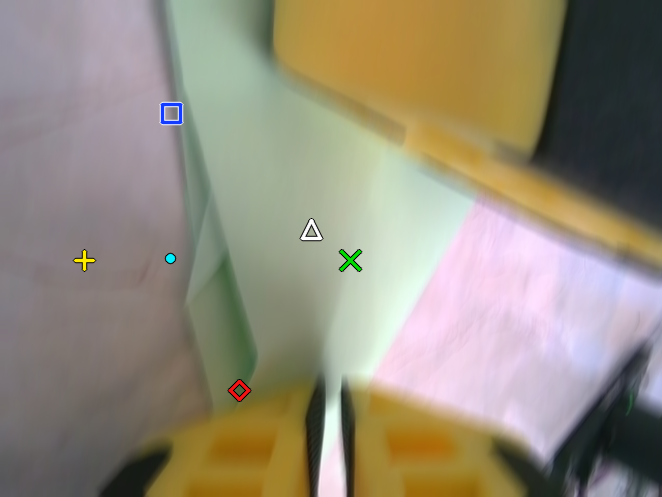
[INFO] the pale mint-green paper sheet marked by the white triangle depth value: 7.9 cm
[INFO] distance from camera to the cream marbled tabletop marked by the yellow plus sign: 5.4 cm
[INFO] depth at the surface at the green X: 8.8 cm
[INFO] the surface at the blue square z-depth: 5.5 cm
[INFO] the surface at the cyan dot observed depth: 6.2 cm
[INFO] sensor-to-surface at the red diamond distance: 7.8 cm
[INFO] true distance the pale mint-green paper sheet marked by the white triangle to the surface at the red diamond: 3.4 cm
